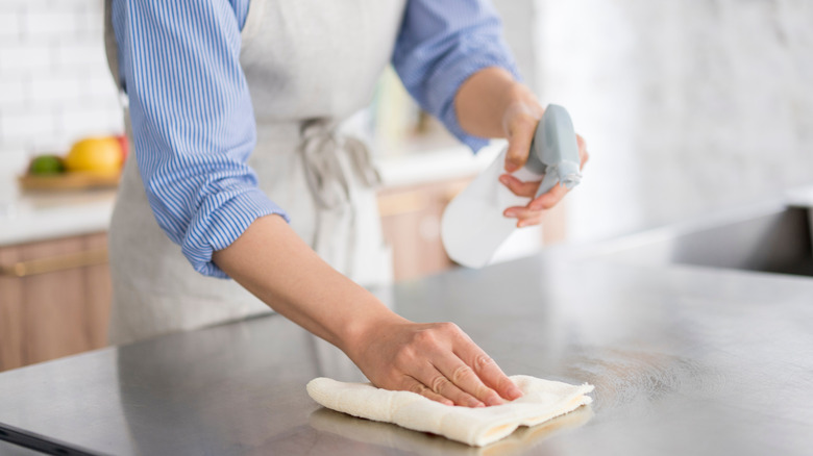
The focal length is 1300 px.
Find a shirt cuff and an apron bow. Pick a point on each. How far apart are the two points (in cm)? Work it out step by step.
Shirt cuff: at (224, 227), depth ≈ 120.6 cm
Apron bow: at (331, 163), depth ≈ 160.7 cm
Difference in the image plane ≈ 11.0 cm
Depth difference = 160.7 − 120.6 = 40.1 cm
Distance = √(difference in the image plane² + depth difference²) = √(11.0² + 40.1²) = 41.6 cm
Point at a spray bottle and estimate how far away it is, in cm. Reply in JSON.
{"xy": [493, 198], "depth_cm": 142.1}
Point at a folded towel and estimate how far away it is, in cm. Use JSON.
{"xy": [453, 416], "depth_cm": 107.2}
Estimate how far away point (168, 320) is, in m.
1.538
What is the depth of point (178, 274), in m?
1.528
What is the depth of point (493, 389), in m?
1.125
